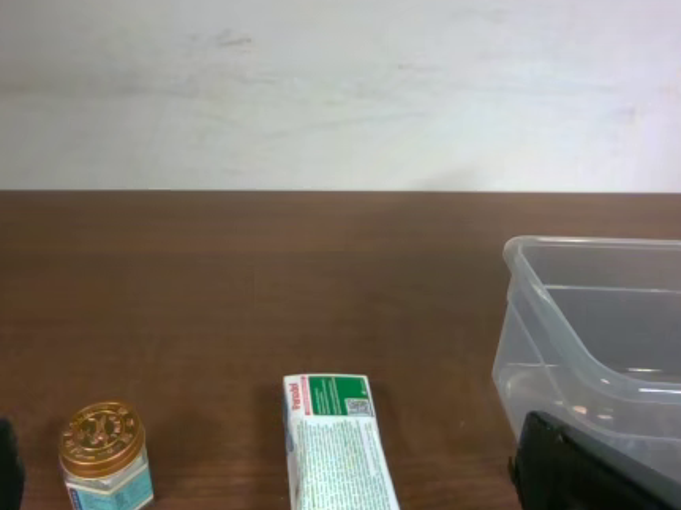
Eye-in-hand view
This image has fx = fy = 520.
Is the container at column 639, row 348 situated farther than 140 mm from the tips of the gripper's fingers, straight-line? (Y/N)
Y
To bring the jar to the container at column 639, row 348, should the robot move it toward the left or the right side of the image?
Right
The jar is the goal: which vertical direction on screen gets the container at column 639, row 348 there?
Down
